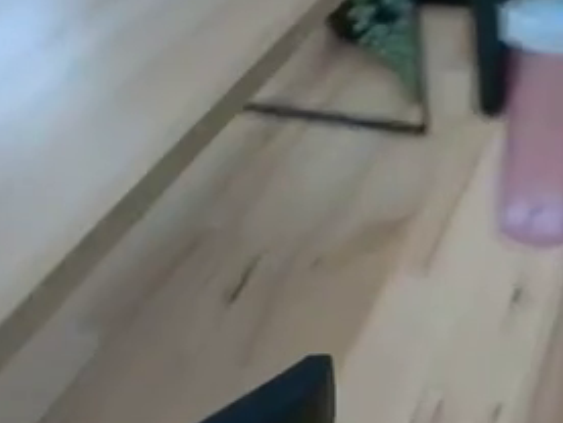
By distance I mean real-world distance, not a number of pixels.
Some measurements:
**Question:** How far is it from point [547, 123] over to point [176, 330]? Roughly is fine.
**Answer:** 267mm.

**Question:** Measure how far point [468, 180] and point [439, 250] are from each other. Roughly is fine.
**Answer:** 66mm.

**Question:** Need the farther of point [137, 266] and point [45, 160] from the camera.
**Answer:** Point [137, 266].

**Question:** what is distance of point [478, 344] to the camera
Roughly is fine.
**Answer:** 322mm.

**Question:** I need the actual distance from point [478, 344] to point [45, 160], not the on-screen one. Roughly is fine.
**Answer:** 209mm.

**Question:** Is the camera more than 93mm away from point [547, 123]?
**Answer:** Yes.

